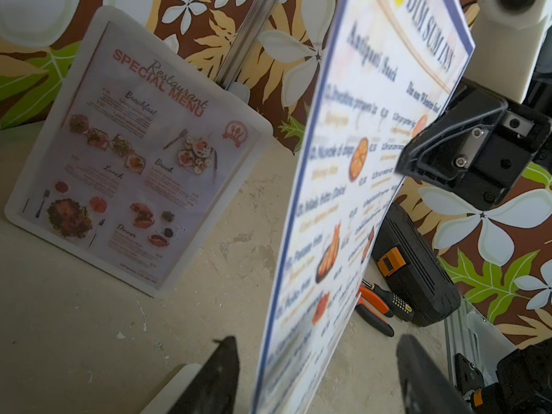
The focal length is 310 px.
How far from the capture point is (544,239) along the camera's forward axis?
0.606 metres

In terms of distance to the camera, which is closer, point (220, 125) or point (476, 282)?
point (220, 125)

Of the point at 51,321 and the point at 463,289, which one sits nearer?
the point at 51,321

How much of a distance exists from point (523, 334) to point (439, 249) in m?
0.303

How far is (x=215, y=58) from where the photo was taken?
69.6cm

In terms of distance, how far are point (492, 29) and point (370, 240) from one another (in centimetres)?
14.0

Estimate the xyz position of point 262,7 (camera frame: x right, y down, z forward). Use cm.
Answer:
(-2.6, -41.0, 64.7)

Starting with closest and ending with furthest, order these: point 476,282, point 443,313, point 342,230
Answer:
point 342,230
point 443,313
point 476,282

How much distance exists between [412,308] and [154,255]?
1.537ft

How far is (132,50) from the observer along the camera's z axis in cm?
27.1

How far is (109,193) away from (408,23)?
0.313 meters

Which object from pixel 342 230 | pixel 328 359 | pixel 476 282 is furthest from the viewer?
pixel 476 282

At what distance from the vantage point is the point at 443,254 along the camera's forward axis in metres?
0.732

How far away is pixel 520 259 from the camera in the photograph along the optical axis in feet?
2.129

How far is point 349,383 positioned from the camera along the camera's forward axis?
433 millimetres

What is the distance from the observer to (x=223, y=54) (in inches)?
27.93

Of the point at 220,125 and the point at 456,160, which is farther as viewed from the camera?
the point at 220,125

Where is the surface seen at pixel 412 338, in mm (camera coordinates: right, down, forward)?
(42, 37, 90)

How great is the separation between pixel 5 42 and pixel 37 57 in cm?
3.8

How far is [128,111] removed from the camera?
0.952 feet

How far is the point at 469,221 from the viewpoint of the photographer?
2.179 ft

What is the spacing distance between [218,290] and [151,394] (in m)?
0.122

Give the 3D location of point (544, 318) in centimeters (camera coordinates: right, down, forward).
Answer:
(66.4, 25.9, 68.4)
